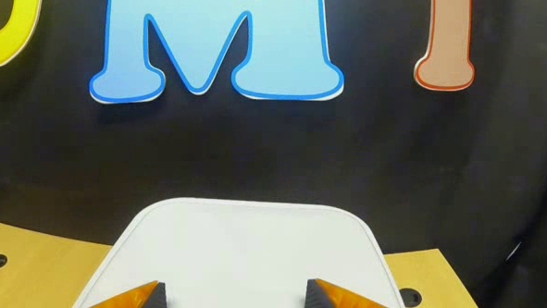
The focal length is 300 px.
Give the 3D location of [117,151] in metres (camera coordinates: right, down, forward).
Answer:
(-0.242, -0.006, 0.417)

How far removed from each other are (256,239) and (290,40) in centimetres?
28.1

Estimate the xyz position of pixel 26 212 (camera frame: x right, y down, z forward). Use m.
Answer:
(-0.532, 0.143, 0.470)

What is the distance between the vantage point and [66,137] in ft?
1.316

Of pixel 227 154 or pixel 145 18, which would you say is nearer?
pixel 145 18

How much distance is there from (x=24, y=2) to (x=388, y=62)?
1.952ft

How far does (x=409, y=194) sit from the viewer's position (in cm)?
50.9

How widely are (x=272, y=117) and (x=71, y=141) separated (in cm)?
32.8

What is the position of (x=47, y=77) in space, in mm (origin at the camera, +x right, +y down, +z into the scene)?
(-353, -145, 358)

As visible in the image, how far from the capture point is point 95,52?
353 mm

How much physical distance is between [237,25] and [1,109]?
1.501 ft

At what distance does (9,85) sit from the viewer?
0.352 meters

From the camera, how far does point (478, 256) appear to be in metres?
0.558

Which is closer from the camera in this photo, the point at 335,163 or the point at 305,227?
the point at 305,227

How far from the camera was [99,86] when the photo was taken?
363mm

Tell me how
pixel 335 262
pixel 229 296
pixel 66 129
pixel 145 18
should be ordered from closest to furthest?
pixel 229 296 → pixel 335 262 → pixel 145 18 → pixel 66 129

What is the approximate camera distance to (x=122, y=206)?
46.5 cm

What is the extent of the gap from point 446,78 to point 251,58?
31.8 centimetres

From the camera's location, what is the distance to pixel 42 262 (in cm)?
43.6

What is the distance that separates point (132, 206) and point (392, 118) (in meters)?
0.462

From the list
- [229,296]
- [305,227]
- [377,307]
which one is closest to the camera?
[377,307]

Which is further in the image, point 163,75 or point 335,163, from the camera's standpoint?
point 335,163

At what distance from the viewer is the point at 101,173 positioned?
1.421ft
